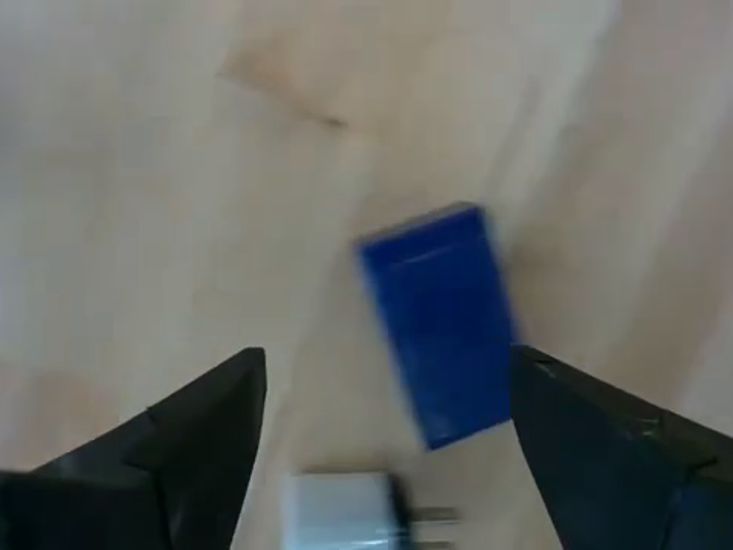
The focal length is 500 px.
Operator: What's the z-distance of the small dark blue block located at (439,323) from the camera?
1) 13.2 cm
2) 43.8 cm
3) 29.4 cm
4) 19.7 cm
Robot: 1
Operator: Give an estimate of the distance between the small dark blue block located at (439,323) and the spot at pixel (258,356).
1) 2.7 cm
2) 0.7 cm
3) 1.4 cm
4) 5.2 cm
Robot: 4
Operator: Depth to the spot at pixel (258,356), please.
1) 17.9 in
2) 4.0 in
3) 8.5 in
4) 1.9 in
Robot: 2
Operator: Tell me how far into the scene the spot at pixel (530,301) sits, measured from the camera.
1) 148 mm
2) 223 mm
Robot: 1
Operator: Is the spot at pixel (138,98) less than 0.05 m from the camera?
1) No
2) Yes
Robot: 1
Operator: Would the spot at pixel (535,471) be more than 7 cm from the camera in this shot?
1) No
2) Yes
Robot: 2
